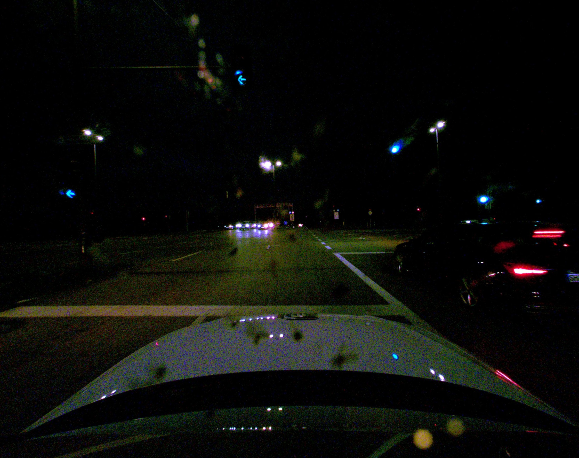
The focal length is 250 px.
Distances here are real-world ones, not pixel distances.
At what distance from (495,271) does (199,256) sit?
10843mm

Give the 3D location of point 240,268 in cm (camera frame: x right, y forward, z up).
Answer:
(-159, 833, -129)

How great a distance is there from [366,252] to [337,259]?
2.69 m

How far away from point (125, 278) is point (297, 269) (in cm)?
494

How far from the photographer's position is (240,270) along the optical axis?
8021 mm

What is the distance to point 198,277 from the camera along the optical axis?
7230 millimetres

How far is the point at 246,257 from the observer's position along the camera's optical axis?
10.9 metres

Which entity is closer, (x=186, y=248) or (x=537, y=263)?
(x=537, y=263)

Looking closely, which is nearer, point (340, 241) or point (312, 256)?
point (312, 256)

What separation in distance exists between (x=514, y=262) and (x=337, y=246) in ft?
36.6

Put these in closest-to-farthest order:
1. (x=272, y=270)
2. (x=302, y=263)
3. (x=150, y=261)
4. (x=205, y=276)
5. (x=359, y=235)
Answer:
(x=205, y=276) < (x=272, y=270) < (x=302, y=263) < (x=150, y=261) < (x=359, y=235)

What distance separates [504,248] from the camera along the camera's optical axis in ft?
11.9

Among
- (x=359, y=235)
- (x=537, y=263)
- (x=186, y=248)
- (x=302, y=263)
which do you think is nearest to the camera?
(x=537, y=263)

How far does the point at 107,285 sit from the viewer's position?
6.48 meters

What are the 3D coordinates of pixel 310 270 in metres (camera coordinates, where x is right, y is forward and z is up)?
(0.66, 7.89, -1.27)

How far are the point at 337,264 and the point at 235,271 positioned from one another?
11.2ft

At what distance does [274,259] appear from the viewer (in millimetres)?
10180

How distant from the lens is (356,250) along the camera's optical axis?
12.8 meters

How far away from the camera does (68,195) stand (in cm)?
727

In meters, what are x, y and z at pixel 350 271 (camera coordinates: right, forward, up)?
(1.80, 7.36, -1.24)

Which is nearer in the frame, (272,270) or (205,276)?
(205,276)

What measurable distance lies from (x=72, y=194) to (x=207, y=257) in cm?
522

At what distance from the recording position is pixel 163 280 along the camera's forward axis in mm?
7007
